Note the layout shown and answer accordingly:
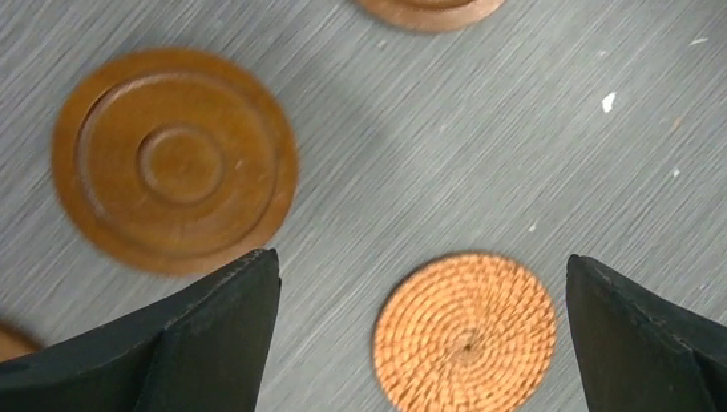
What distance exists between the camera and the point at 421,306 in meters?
0.316

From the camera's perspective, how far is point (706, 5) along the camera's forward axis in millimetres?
302

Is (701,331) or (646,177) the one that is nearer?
(701,331)

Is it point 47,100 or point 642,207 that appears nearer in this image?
point 47,100

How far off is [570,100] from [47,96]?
0.852 ft

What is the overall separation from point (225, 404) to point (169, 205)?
0.188 metres

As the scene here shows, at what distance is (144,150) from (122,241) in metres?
0.044

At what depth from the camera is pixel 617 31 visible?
0.984ft

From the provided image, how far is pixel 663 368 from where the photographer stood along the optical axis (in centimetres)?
8.3

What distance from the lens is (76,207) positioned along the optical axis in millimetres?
281

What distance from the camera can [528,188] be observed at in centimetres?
31.4

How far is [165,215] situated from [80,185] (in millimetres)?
39

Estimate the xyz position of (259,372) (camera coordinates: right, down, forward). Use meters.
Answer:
(-0.024, 0.039, 0.139)

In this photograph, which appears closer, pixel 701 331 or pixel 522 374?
pixel 701 331

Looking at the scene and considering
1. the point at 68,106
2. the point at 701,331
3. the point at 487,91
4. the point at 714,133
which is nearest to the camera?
the point at 701,331

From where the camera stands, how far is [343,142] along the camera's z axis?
297 millimetres

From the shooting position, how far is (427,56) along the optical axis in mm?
292

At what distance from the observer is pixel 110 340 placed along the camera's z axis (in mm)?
92

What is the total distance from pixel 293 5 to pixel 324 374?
0.638 feet

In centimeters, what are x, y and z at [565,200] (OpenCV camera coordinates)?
(11.6, -0.3, 31.8)

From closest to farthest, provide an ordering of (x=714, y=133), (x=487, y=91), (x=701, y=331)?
(x=701, y=331) < (x=487, y=91) < (x=714, y=133)

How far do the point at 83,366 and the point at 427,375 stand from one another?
0.267 metres

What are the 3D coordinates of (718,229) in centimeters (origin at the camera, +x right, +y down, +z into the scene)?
(22.1, 1.5, 33.3)
